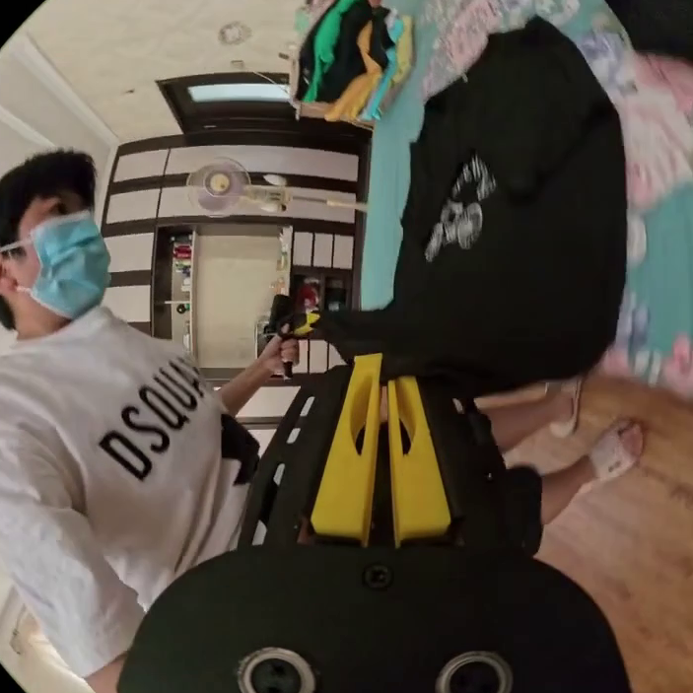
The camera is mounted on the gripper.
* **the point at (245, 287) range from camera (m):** 3.38
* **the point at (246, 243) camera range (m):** 3.27
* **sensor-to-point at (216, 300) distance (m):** 3.31
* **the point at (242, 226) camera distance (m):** 2.95
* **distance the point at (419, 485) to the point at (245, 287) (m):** 3.65
